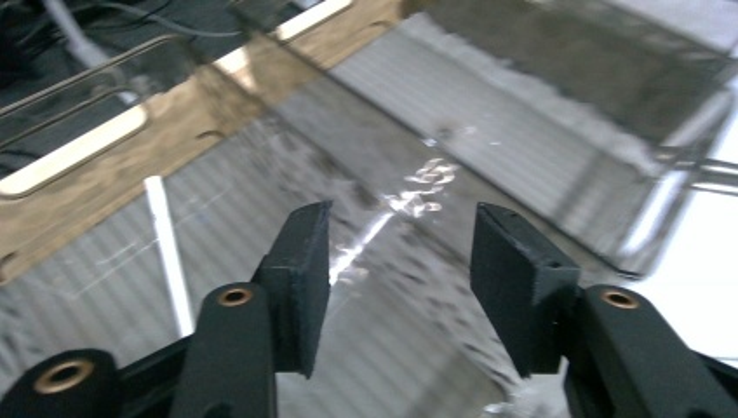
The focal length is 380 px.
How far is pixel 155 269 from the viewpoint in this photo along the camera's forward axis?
218 mm

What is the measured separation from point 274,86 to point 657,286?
273 millimetres

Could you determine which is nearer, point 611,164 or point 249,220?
point 249,220

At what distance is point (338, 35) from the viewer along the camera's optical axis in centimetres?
31.2

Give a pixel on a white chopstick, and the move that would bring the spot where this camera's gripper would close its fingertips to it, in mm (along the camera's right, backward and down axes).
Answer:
(167, 253), offset (-129, -109, 19)

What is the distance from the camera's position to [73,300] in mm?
206

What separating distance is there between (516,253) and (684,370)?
0.105 ft

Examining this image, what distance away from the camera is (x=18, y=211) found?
0.20 m

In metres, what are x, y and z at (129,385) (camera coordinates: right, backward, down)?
(-0.039, -0.061, 0.029)

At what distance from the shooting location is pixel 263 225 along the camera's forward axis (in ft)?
0.77

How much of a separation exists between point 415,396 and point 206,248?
14.5 centimetres

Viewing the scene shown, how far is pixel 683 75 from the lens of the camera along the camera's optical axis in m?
0.25

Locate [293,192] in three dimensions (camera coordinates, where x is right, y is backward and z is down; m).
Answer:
(-0.048, -0.238, -0.011)

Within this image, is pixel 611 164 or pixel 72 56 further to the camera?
pixel 72 56

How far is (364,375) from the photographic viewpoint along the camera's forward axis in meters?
0.20

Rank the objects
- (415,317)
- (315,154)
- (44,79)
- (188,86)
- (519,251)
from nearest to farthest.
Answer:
(519,251) < (315,154) < (415,317) < (188,86) < (44,79)

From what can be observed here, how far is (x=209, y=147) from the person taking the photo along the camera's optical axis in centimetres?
26.5

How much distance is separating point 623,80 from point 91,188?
14.27 inches
